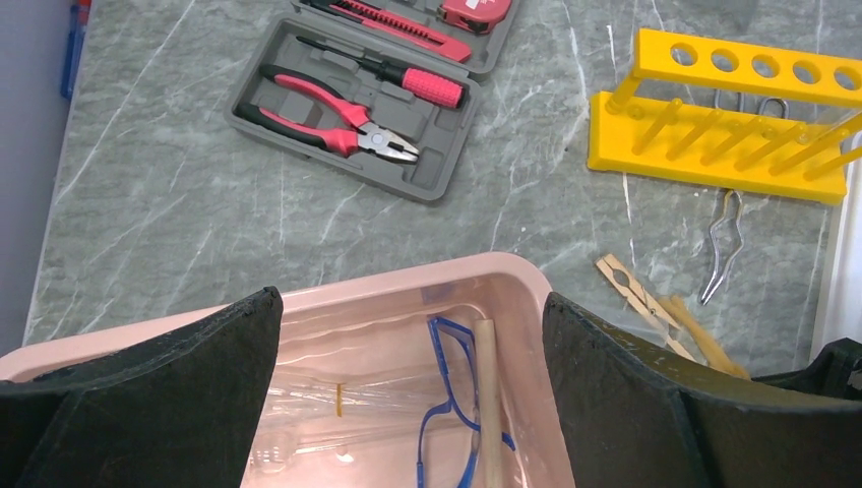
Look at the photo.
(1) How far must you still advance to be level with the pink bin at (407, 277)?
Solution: ~5.2 cm
